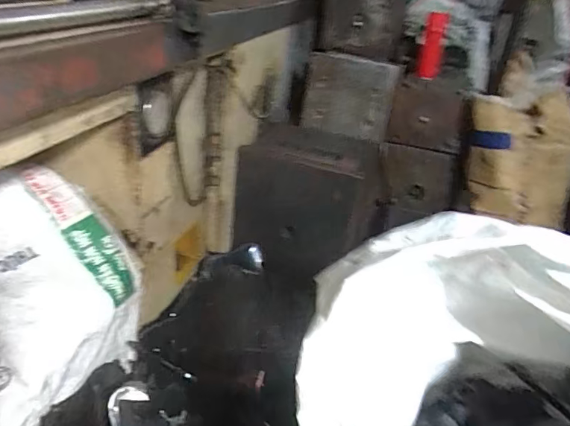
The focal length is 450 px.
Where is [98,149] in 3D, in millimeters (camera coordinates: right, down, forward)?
(-380, -130, 927)

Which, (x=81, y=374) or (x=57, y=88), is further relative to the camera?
(x=81, y=374)

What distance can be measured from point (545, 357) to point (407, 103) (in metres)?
0.974

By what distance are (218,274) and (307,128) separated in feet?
1.782

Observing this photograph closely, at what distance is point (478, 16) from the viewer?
2195 millimetres

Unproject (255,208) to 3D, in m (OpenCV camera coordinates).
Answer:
(-0.091, -0.013, 1.403)

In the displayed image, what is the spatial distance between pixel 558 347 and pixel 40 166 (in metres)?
1.025

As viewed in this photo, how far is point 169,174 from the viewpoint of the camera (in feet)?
3.557

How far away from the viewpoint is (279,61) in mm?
1484

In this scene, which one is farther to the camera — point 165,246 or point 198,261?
point 198,261

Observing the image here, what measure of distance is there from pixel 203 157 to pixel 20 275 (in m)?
0.552

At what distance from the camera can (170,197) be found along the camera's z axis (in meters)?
1.116

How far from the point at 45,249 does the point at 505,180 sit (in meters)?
1.206

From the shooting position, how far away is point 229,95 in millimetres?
1196

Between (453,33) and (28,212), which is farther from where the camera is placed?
(453,33)

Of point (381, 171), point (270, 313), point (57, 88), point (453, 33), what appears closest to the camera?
point (57, 88)

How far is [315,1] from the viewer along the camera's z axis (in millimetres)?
1536

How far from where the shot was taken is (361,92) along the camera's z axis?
4.611 feet

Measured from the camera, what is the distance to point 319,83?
4.585 ft

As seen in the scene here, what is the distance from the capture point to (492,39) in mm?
2308

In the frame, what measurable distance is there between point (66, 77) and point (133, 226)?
18.87 inches

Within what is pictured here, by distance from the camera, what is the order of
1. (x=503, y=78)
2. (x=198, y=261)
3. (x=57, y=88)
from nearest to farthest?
(x=57, y=88), (x=198, y=261), (x=503, y=78)

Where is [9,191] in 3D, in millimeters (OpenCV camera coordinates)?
(-540, -43, 889)
